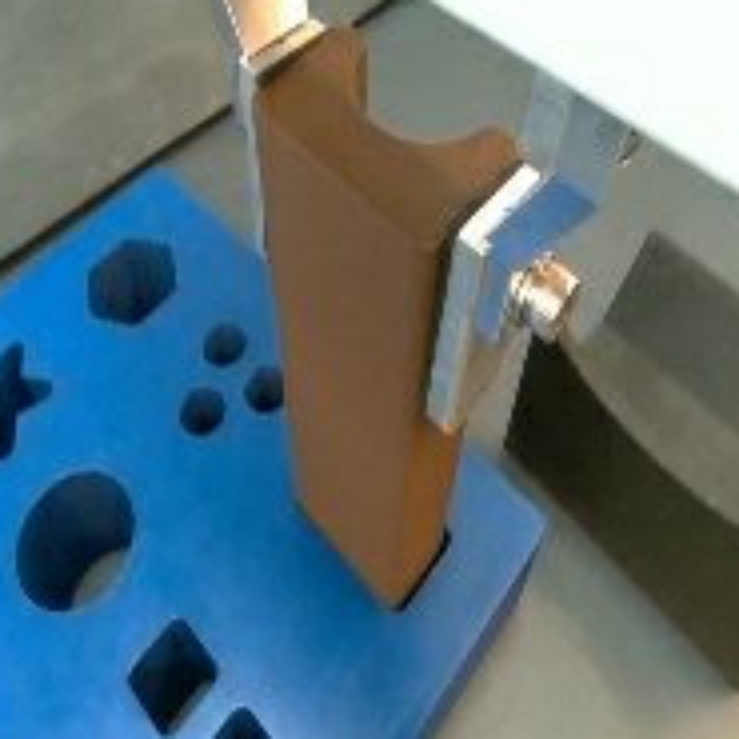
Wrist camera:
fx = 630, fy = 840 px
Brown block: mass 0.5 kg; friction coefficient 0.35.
**Question:** How far off is point <465, 125> from whoever took this picture? (Unit: m) A rough figure will do.
**Answer:** Roughly 0.41 m from the viewpoint.

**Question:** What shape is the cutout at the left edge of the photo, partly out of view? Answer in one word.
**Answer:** Star

**Question:** From the camera's viewpoint, is point <173, 493> closer in than point <689, 277>? Reply YES or NO.
**Answer:** YES.

**Question:** depth of point <109, 169>
(Unit: m) A rough figure will do.
**Answer:** Roughly 0.38 m.

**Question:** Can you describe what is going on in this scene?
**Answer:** A gripper with metal fingers is holding a tall brown block whose lower end sits in a slot in a blue board. The board has several other cutouts, and a dark piece with a curved surface rests on the grey surface nearby.

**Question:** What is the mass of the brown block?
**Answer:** 0.5 kg

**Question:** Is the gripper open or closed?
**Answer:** The gripper is closed on the piece between its fingers.

**Question:** For this image, is the point at pixel <721, 465> less than 0.16 m away from the camera? Reply YES or NO.
**Answer:** NO.

